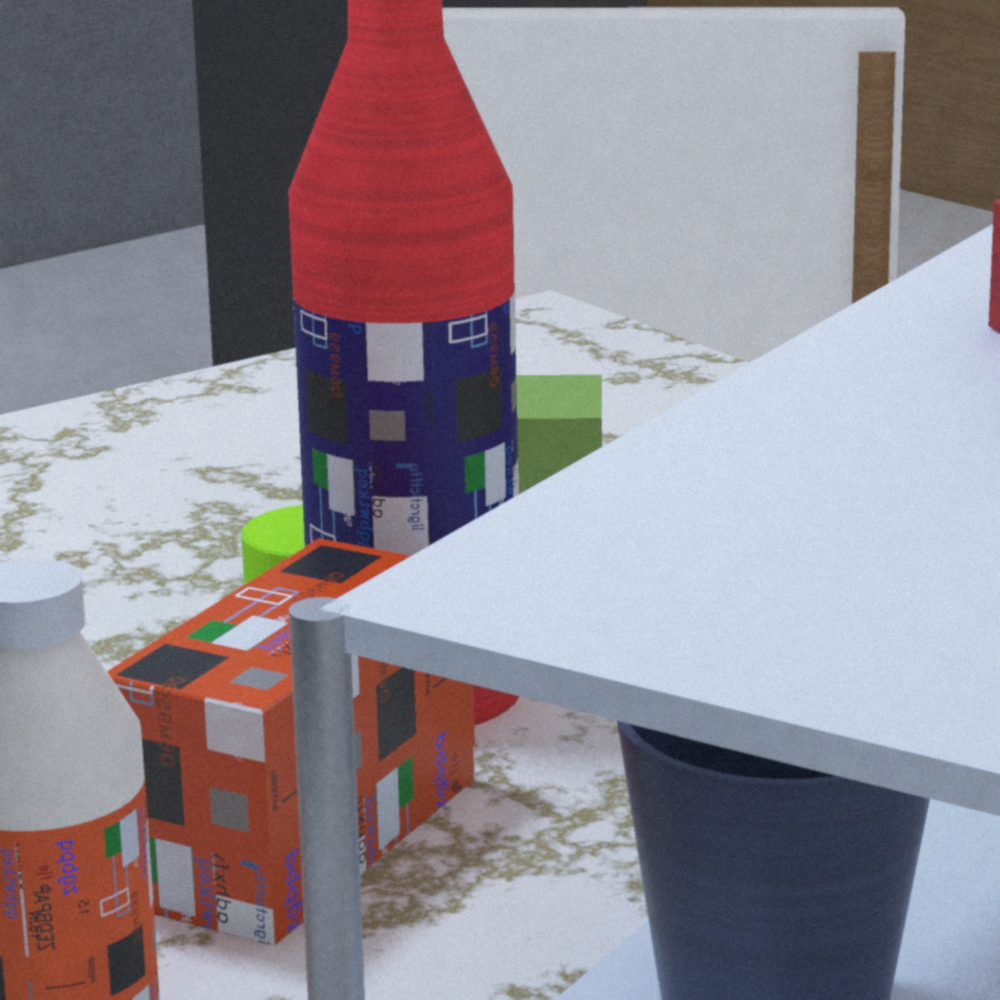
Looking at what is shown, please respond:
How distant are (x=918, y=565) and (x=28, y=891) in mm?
248

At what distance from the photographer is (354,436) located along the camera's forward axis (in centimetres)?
95.3

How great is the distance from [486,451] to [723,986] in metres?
0.264

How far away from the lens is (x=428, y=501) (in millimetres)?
958

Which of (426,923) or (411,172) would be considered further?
(411,172)

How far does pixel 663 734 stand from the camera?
2.579 feet

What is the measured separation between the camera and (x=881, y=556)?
0.690 metres

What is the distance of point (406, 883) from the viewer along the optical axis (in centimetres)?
88.7

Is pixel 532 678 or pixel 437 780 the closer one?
pixel 532 678

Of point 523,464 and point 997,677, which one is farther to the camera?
point 523,464

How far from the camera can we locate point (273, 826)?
2.752ft

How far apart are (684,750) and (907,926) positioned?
0.099 m

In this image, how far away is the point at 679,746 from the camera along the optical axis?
2.597 ft

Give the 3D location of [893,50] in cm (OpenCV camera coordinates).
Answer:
(29.7, -33.9, 213.4)

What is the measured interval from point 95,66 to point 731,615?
4103mm

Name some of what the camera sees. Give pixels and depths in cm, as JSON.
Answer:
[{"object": "box", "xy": [246, 748], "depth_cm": 83.0}]

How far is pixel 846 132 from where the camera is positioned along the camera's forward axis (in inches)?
85.01

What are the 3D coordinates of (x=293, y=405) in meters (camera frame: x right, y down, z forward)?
(-0.097, -0.044, 1.326)
